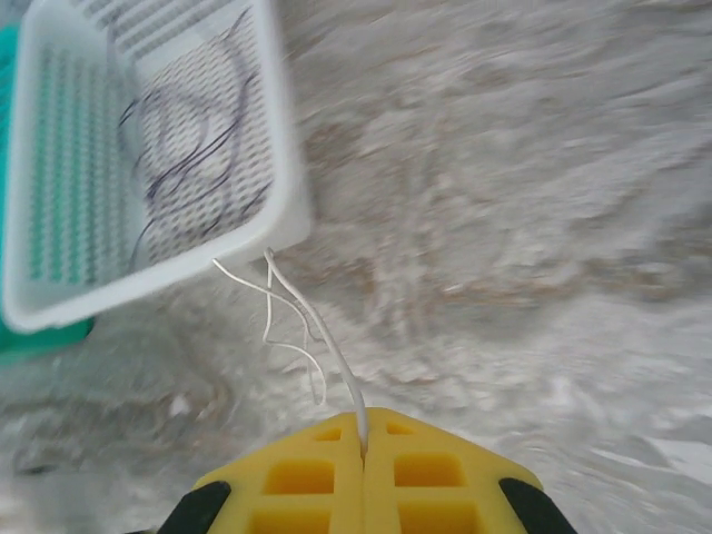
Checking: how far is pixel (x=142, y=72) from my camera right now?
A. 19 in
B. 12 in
A
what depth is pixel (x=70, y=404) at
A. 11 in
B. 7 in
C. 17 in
C
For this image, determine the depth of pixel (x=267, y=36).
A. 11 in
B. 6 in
A
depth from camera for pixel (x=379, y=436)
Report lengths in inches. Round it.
3 in
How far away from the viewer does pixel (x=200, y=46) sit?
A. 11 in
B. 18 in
B
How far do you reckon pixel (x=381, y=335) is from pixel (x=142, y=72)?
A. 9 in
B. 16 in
B
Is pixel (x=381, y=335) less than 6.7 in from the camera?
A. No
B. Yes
A
